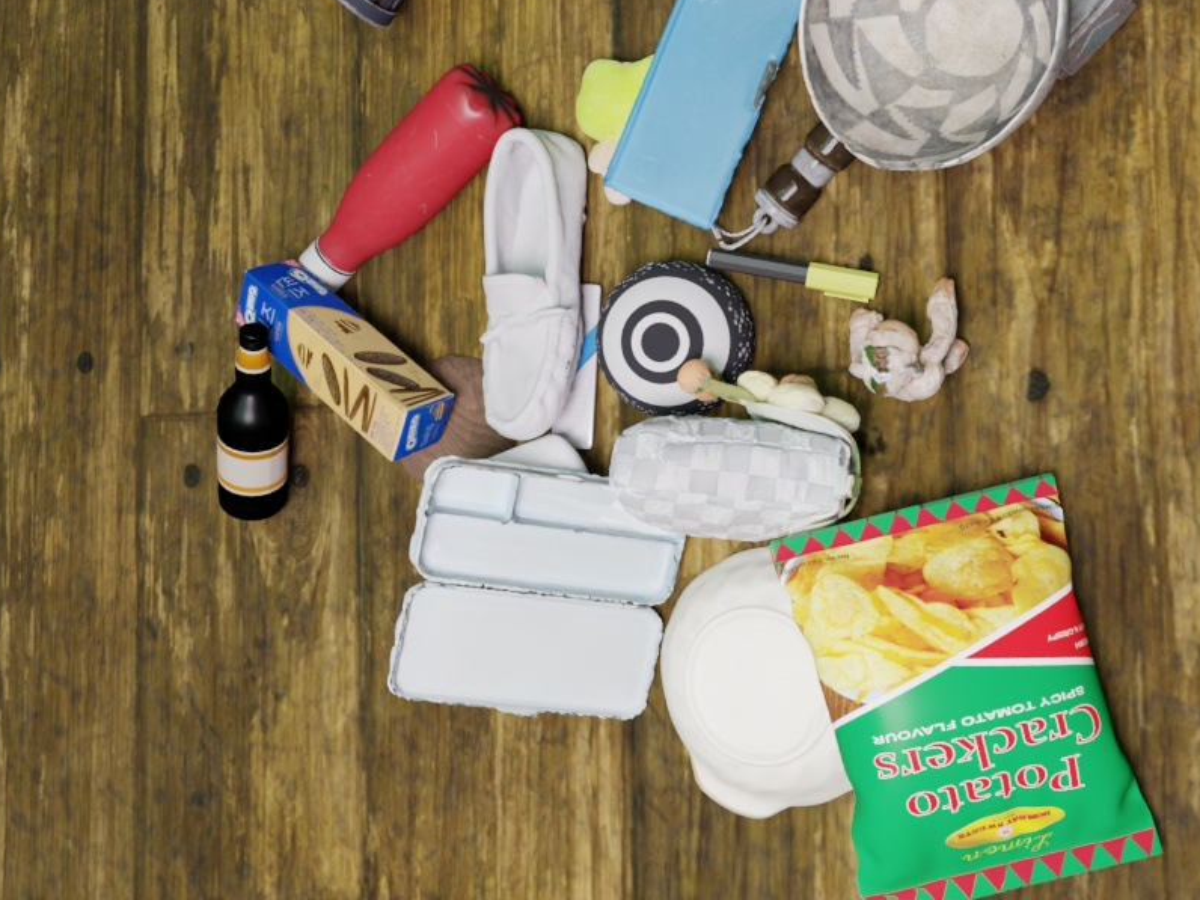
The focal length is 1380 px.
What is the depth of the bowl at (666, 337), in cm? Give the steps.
Edges: (598, 337), (755, 337)
Physical size ≈ 11.6 cm
Size in the image = 755 − 598 = 157 px
Depth = focal length × physical size ÷ size in the image = 1380 × 11.6 ÷ 157 = 102.0 cm
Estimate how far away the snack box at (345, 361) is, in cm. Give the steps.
Edges: (244, 274), (438, 441)
Physical size ≈ 20.9 cm
Size in the image = √((438 − 244)² + (441 − 274)²) = 256 px
Depth = focal length × physical size ÷ size in the image = 1380 × 20.9 ÷ 256 = 112.7 cm
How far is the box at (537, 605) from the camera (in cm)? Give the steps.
Edges: (411, 541), (674, 586)
Physical size ≈ 19.8 cm
Size in the image = √((674 − 411)² + (586 − 541)²) = 267 px
Depth = focal length × physical size ÷ size in the image = 1380 × 19.8 ÷ 267 = 102.3 cm
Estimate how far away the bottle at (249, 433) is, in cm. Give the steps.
Edges: (258, 322), (250, 521)
Physical size ≈ 16.7 cm
Size in the image = √((258 − 250)² + (521 − 322)²) = 199 px
Depth = focal length × physical size ÷ size in the image = 1380 × 16.7 ÷ 199 = 115.8 cm
